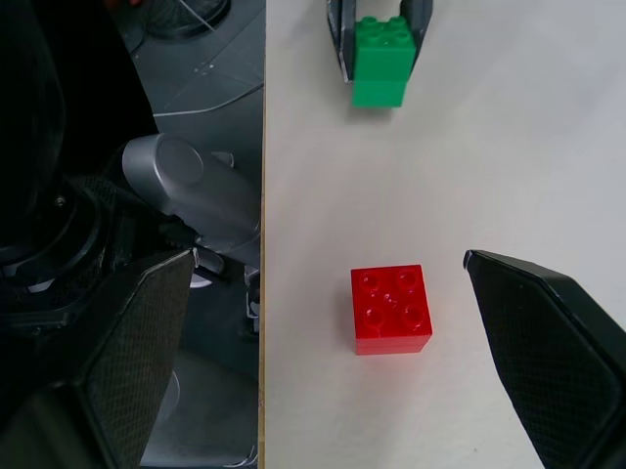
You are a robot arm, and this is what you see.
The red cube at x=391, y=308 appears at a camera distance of 159 mm.
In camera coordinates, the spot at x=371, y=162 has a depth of 243 mm.
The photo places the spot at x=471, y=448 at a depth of 162 mm.
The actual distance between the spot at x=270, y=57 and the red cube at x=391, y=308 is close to 236 mm.
